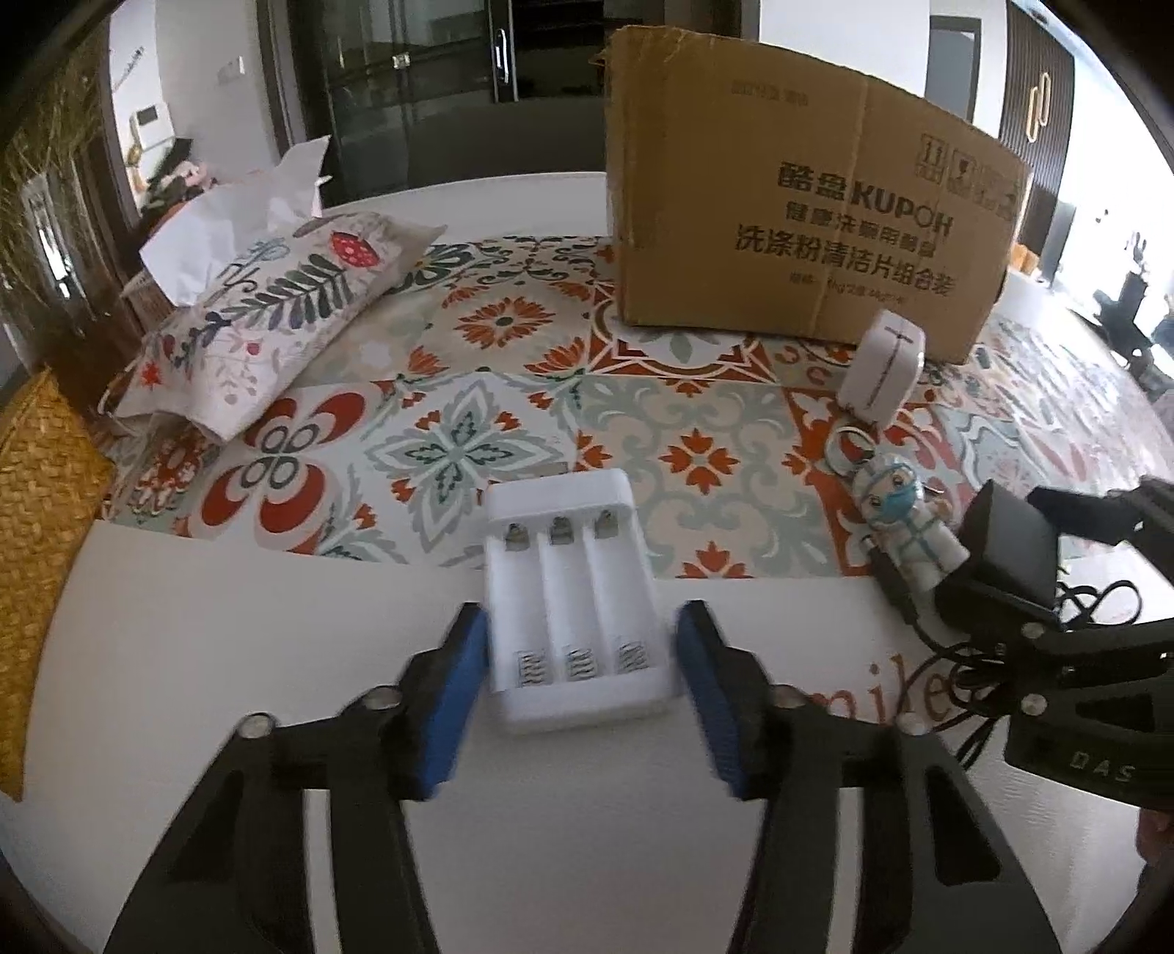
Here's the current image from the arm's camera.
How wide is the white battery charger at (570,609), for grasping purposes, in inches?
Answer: 1.8 inches
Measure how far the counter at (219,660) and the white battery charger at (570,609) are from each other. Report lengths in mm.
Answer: 131 millimetres
